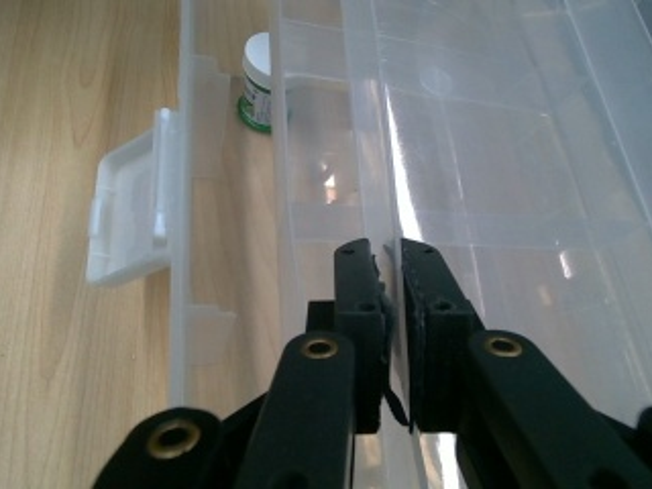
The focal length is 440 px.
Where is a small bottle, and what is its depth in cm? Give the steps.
Location: (255, 102)
Edge pixels: (254, 35), (254, 127)
Size in pixels = 127 − 35 = 92 px
True size ≈ 6.1 cm
Distance from the camera = focal length × true size ÷ size in pixels = 440 × 6.1 ÷ 92 = 29.2 cm
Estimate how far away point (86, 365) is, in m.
0.23
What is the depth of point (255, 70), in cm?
27.8
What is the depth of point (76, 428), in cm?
21.3
